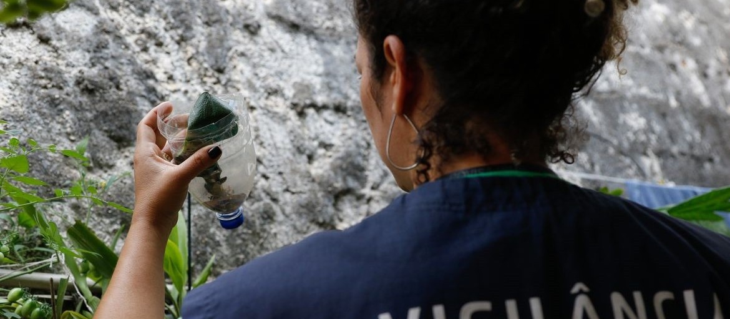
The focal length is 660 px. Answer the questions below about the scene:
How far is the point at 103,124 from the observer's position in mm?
1376

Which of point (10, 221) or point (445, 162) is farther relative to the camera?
point (10, 221)

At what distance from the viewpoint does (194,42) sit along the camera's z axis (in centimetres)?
159

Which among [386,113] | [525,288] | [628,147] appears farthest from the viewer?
[628,147]

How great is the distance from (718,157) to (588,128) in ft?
3.04

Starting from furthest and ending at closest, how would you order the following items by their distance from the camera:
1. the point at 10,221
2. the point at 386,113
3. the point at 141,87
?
the point at 141,87 > the point at 10,221 > the point at 386,113

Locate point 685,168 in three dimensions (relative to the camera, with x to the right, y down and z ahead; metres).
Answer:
(1.38, 0.04, 2.86)

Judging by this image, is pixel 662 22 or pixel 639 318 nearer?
pixel 639 318

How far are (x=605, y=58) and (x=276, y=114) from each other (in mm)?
997

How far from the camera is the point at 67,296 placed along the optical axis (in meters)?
1.14

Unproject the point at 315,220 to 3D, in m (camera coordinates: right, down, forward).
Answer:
(-0.12, 0.15, 1.67)

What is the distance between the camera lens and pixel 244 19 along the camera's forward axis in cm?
171

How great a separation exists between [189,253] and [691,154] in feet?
8.07

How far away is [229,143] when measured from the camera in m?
0.95

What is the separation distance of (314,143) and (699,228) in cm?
109

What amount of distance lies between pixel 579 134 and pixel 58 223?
0.94 m

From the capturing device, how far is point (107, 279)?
1.13 meters

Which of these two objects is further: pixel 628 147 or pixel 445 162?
pixel 628 147

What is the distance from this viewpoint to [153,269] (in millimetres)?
783

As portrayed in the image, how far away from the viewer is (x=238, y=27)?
1.69 m

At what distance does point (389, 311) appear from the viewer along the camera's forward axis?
63 cm

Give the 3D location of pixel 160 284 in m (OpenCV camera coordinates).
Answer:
(-0.24, 0.15, 0.78)

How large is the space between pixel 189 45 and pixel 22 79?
41 cm
